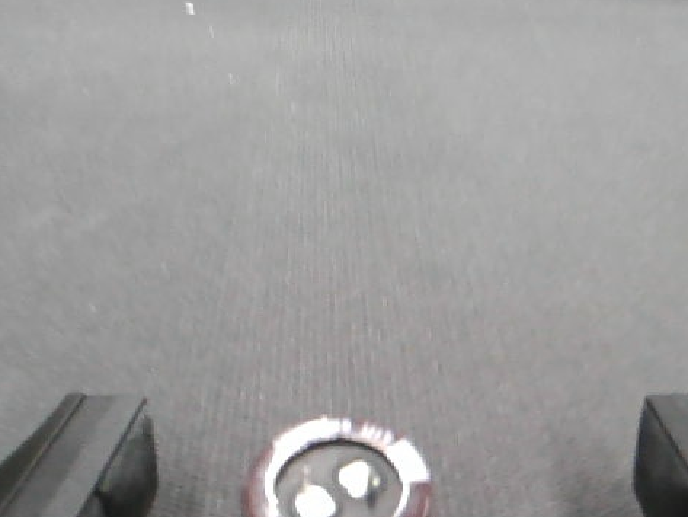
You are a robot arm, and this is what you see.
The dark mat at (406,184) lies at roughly 255 millimeters from the camera.
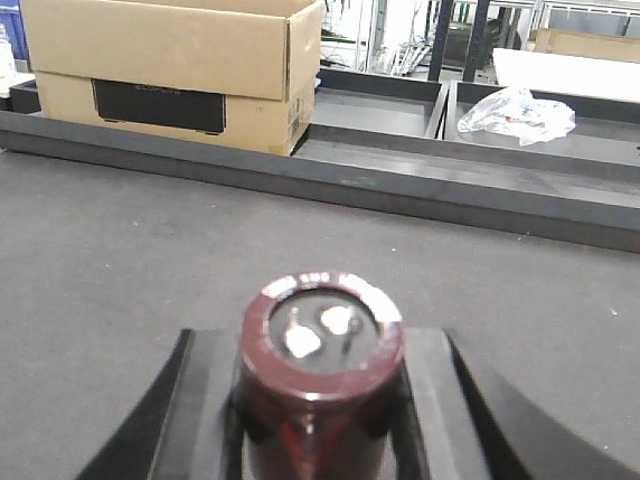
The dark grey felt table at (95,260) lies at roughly 777 millimeters from the camera.
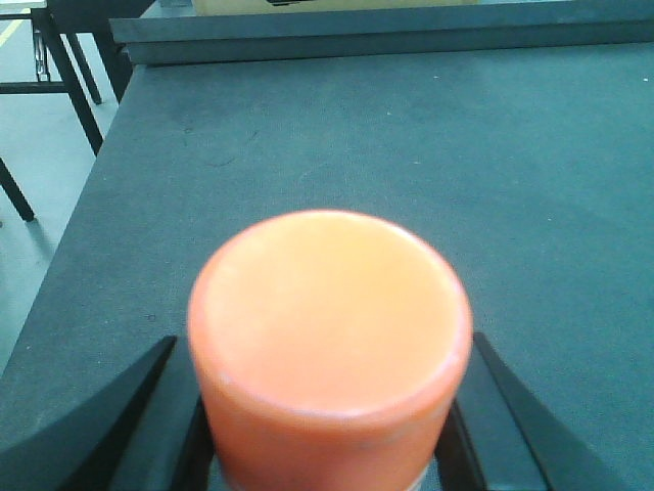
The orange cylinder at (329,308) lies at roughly 85 millimeters from the camera.
